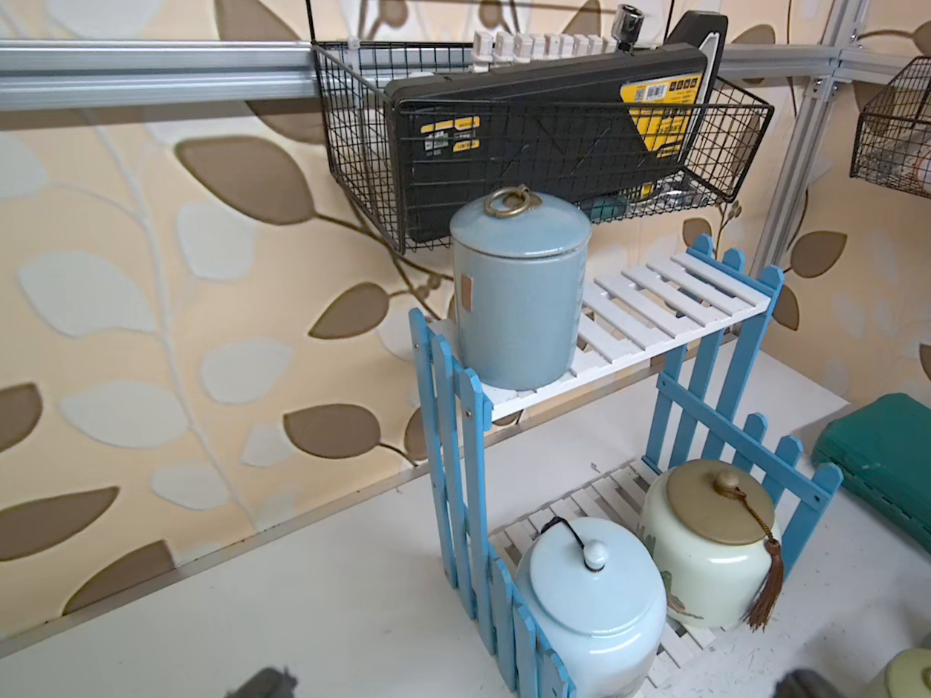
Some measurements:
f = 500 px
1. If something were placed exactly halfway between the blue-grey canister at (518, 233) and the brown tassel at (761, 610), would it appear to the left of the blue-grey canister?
no
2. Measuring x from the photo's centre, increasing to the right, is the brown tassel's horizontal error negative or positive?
positive
